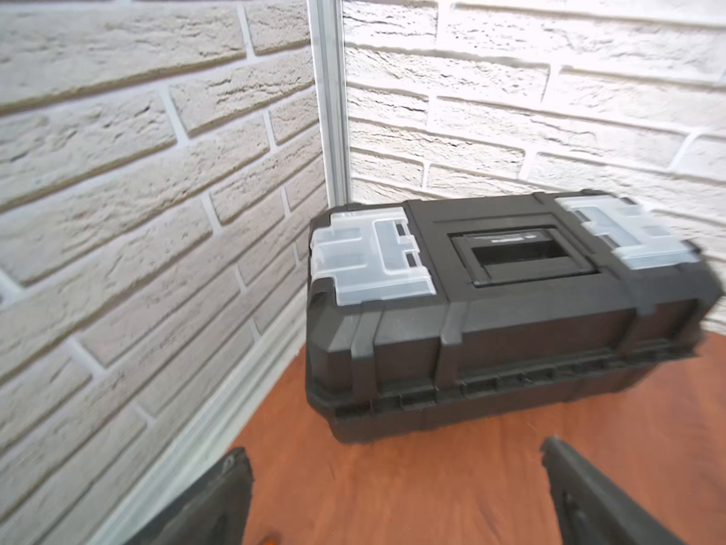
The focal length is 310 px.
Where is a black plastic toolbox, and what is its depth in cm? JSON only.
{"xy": [491, 330], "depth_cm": 25.0}
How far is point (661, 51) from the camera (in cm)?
33.1
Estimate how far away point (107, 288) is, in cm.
24.5
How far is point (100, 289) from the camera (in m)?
0.24
